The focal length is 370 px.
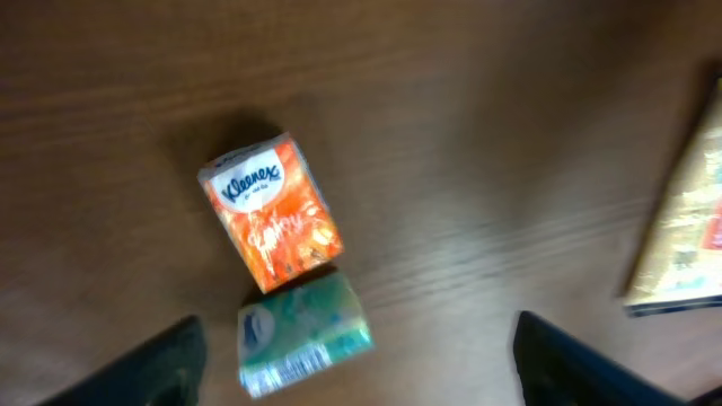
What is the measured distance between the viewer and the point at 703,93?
0.299m

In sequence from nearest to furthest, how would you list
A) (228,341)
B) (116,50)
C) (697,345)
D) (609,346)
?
(116,50), (228,341), (609,346), (697,345)

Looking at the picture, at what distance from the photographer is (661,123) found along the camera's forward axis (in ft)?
0.974

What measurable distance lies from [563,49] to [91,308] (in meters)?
0.339

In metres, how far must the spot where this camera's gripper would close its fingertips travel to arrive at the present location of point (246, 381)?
0.132

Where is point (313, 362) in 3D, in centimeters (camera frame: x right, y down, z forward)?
(-2.7, 8.9, 20.3)

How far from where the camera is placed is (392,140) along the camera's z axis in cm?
23.1

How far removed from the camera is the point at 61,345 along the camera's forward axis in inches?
8.39

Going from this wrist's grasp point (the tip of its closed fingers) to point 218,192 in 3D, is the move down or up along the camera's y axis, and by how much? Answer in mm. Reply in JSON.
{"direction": "up", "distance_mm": 39}

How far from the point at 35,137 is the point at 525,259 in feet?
1.080

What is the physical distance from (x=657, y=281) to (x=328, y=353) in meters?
0.323

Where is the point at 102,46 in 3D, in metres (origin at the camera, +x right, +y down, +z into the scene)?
(-0.123, -0.074, 0.171)

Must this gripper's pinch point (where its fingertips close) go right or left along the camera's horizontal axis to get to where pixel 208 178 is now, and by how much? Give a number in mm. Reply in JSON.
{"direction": "left", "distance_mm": 74}

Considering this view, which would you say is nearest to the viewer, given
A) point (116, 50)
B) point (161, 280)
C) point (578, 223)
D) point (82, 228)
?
point (116, 50)

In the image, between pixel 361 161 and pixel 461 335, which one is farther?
pixel 461 335

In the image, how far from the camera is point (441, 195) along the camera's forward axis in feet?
0.841

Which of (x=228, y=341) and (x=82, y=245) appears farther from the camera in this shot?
(x=228, y=341)

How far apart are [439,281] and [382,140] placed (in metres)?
0.122

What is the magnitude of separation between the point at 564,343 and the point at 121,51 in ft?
0.694

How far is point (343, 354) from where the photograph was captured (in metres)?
0.207

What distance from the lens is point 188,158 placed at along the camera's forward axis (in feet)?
0.653

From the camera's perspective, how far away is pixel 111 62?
17.4 cm

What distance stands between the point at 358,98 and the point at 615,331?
0.369 m

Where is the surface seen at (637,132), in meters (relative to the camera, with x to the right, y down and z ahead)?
(0.223, -0.057, 0.292)

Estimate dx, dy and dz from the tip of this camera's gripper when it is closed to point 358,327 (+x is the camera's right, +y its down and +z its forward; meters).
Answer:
(-0.001, 0.036, 0.110)

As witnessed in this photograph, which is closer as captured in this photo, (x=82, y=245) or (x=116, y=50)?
(x=116, y=50)

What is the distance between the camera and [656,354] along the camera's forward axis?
0.421 meters
